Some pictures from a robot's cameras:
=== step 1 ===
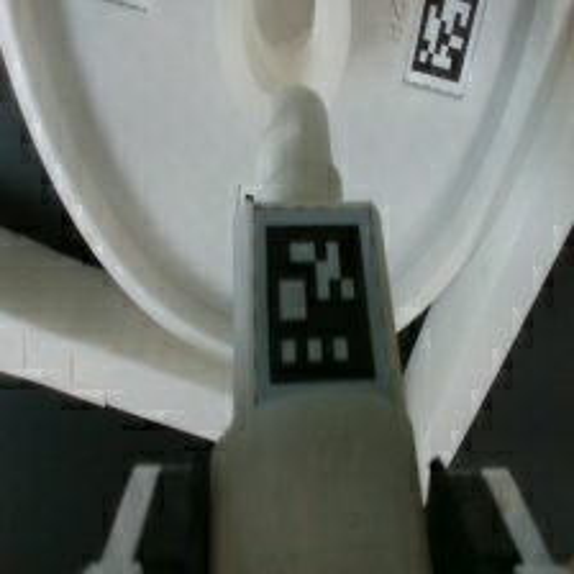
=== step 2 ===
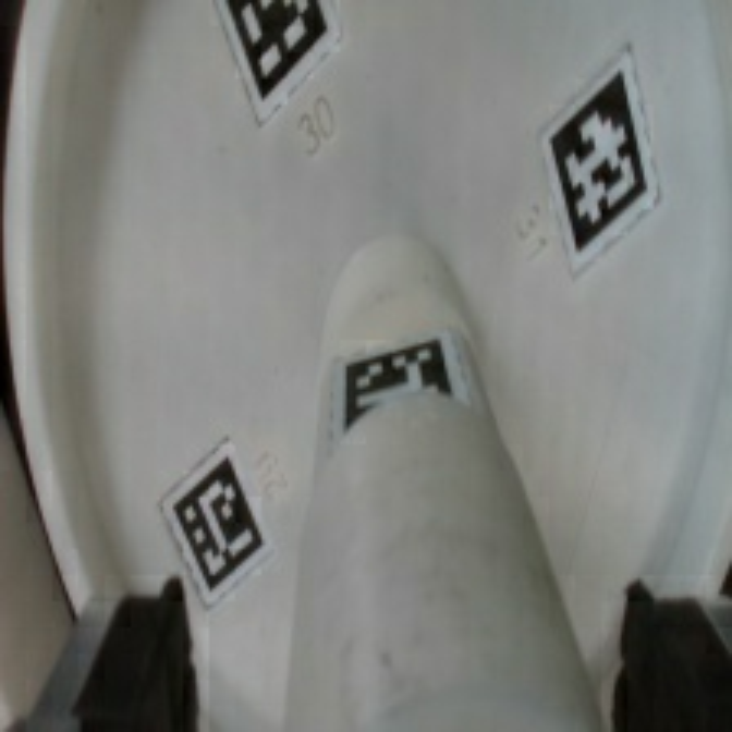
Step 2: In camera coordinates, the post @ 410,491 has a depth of 7.2 cm.
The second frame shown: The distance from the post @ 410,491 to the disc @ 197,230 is 9.2 cm.
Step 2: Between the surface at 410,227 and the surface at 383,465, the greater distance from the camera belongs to the surface at 410,227.
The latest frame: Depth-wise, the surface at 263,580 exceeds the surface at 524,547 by 9.5 cm.
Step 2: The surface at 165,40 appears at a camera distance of 13.0 cm.
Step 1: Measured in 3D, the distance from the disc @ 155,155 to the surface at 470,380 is 15.2 cm.
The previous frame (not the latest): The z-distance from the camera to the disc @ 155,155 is 17.5 cm.
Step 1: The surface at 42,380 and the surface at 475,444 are 23.8 cm apart.
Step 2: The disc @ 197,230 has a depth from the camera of 14.1 cm.
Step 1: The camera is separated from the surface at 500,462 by 25.9 cm.
